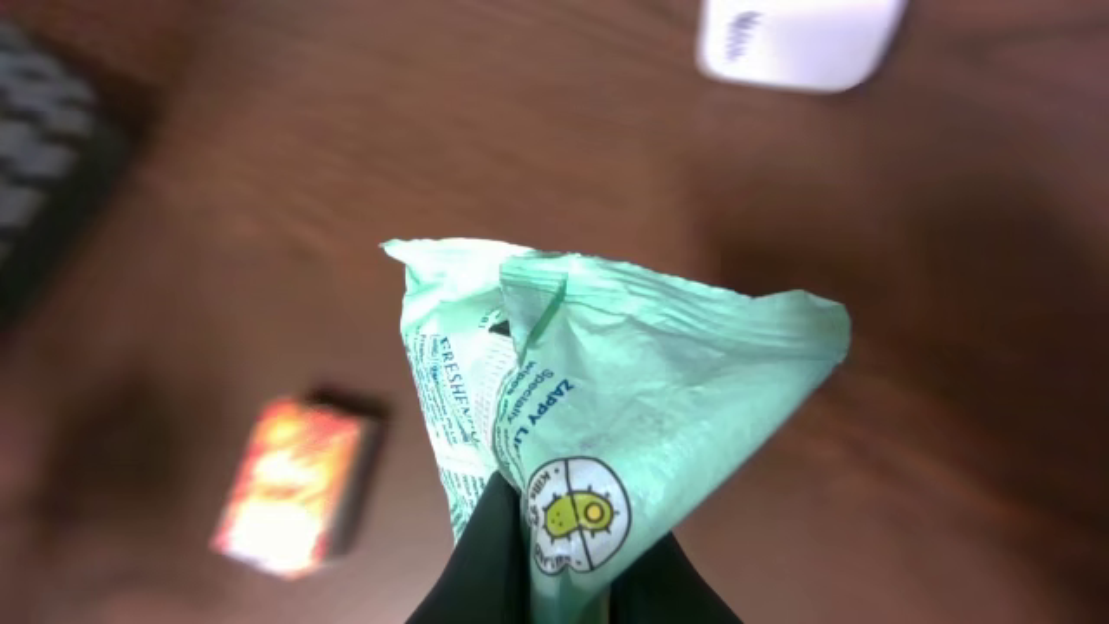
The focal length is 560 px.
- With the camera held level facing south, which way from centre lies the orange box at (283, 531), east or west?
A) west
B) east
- B
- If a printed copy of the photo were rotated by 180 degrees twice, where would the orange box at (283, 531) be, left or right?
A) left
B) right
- A
